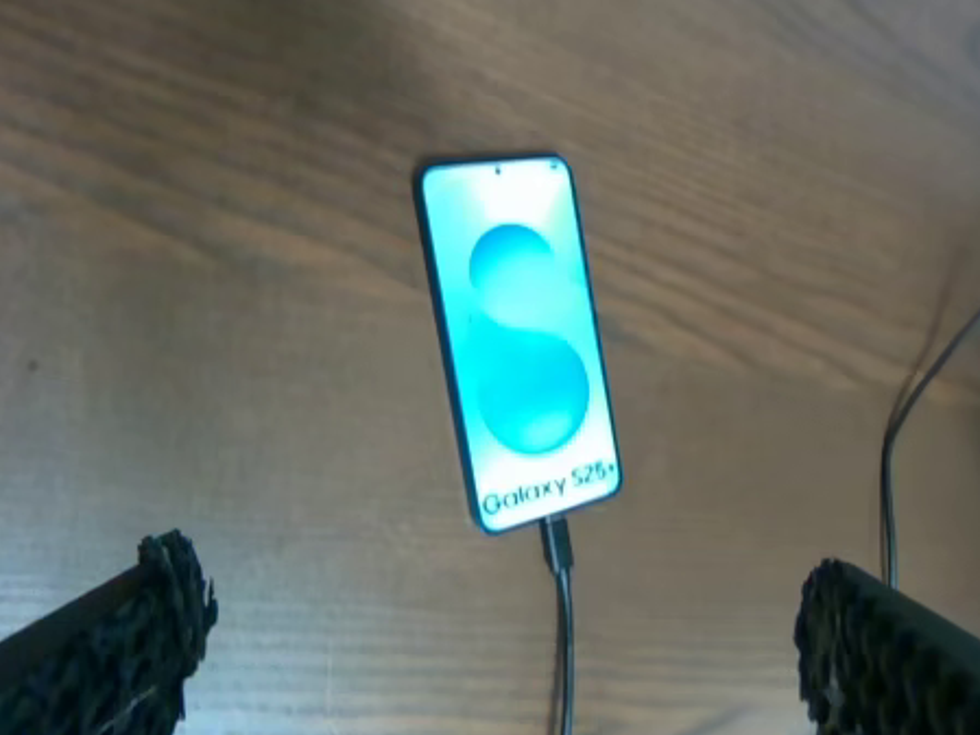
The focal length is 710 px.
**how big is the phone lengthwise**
15.6 cm

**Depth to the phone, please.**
30.4 cm

